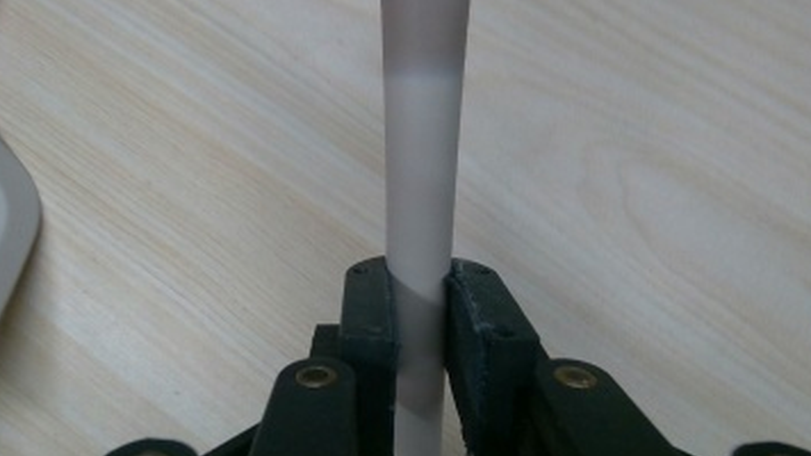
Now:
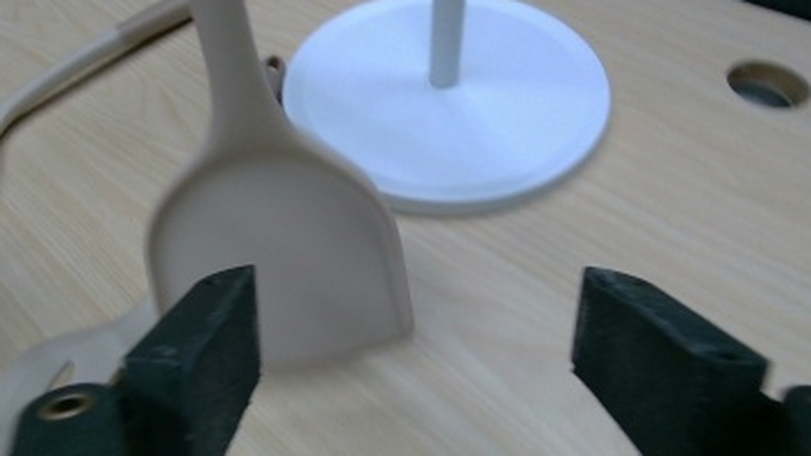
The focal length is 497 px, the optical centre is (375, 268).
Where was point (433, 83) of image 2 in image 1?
out of view
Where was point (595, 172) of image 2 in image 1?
out of view
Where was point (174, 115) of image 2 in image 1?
out of view
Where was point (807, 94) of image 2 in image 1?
out of view
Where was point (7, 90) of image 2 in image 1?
out of view
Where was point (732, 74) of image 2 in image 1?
out of view
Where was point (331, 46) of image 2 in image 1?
out of view
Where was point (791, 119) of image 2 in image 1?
out of view
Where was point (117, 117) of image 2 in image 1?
out of view
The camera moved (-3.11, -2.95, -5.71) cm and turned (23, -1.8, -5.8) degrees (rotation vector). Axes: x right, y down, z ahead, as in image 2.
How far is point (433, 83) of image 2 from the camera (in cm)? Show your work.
Match in image 1: out of view, so can't triangulate
Depth ≈ 31.9 cm
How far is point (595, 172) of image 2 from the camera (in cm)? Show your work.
Match in image 1: out of view, so can't triangulate
Depth ≈ 28.9 cm
